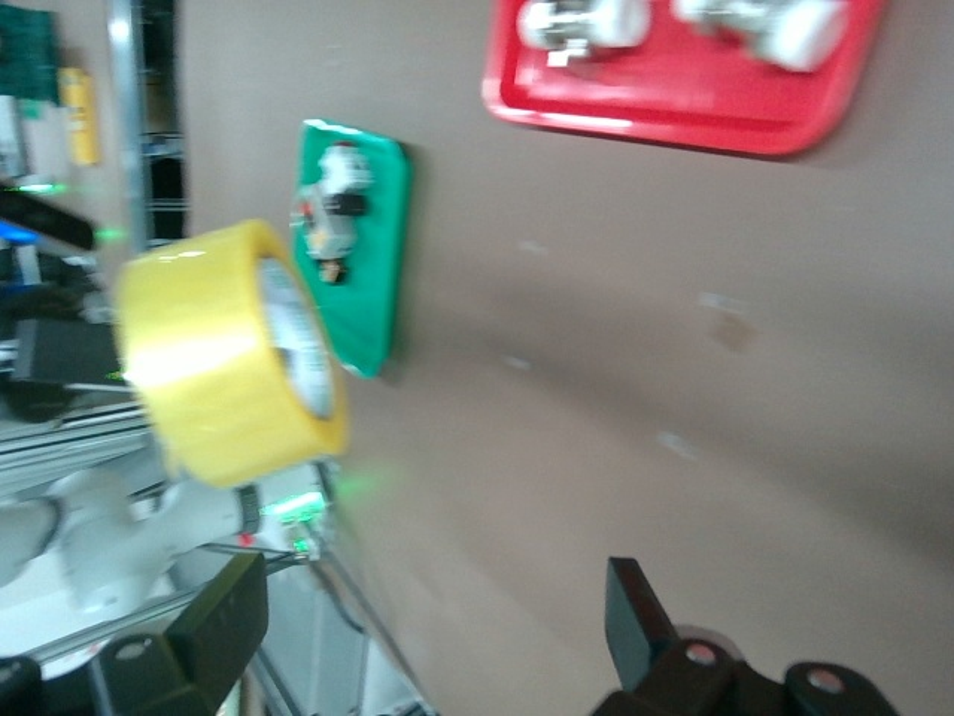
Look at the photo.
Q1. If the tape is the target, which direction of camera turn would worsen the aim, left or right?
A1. right

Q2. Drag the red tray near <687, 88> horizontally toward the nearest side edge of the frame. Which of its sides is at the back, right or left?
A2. left

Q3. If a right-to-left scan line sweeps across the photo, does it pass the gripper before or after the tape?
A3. before

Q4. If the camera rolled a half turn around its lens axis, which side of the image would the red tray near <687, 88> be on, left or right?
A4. left

